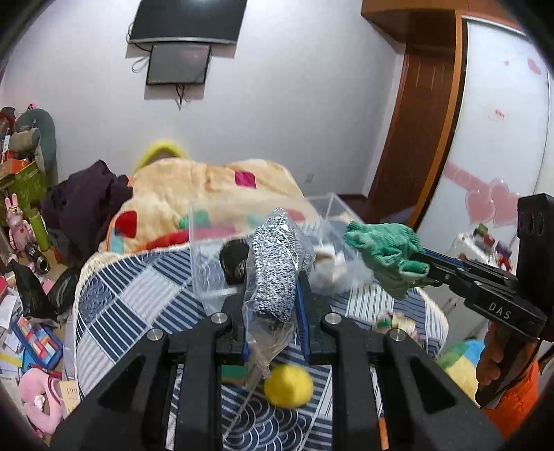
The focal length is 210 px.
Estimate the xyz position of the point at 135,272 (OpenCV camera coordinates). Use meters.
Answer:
(-0.218, 0.074, 0.270)

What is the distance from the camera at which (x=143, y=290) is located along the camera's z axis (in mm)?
246

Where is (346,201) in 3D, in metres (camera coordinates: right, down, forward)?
(0.781, -0.259, 2.326)

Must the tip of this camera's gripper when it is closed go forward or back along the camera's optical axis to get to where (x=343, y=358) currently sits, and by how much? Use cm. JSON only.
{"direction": "back", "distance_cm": 7.4}

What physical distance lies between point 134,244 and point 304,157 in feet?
5.304

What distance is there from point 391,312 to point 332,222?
197 millimetres

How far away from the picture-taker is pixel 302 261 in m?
0.128

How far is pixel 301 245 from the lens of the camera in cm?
13.5

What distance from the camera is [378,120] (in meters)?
1.925

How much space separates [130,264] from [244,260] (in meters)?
0.227

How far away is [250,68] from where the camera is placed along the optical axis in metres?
1.199

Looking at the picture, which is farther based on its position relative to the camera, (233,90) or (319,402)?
(233,90)

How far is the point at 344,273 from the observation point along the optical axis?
255mm

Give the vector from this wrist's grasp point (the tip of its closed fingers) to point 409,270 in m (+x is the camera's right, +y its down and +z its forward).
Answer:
(0.106, 0.002, 0.013)

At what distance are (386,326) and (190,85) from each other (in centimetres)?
154.5

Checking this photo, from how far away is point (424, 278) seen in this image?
0.148 meters

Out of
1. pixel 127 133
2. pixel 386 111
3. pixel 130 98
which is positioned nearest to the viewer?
pixel 130 98

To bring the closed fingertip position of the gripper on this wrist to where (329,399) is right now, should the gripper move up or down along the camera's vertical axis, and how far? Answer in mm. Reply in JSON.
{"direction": "down", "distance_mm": 155}

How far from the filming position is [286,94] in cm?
142.4

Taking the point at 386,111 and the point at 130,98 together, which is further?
the point at 386,111

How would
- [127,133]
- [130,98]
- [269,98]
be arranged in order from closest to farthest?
[130,98] → [127,133] → [269,98]

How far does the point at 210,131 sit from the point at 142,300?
54.68 inches

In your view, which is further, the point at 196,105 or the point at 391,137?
the point at 391,137

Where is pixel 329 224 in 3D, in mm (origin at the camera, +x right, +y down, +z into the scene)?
(99, 1, 400)

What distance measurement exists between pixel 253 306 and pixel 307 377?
138 mm

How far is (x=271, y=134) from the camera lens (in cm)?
157.4

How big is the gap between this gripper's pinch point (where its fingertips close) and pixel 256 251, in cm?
2.3
